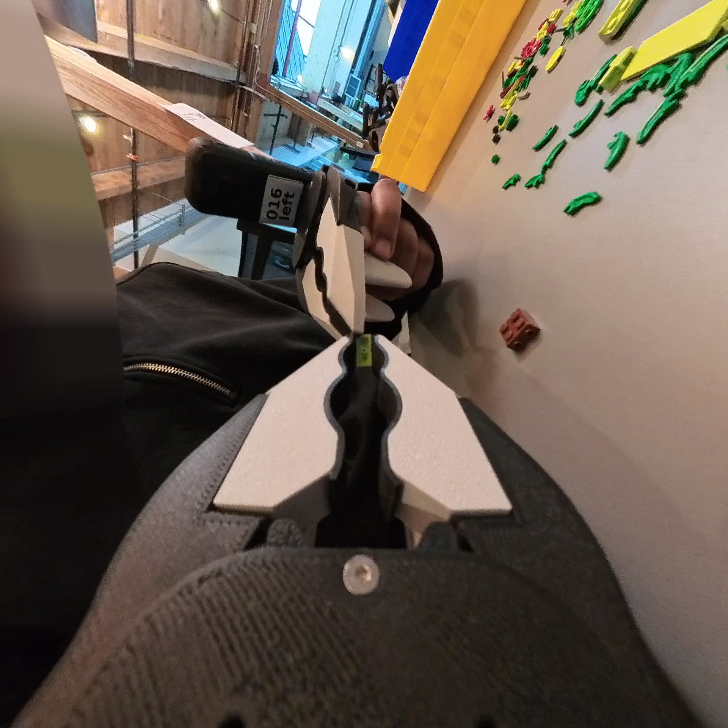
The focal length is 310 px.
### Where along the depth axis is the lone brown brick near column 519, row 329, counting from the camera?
Looks like 156 mm.

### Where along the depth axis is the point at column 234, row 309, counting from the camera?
Looks like 355 mm.

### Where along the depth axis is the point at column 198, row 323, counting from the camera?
Looks like 312 mm.

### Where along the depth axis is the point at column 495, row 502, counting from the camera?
Looks like 65 mm.

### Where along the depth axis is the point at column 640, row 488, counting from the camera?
Looks like 89 mm.

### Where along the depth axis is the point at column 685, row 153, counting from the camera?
Looks like 116 mm.

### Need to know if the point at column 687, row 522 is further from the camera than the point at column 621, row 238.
No

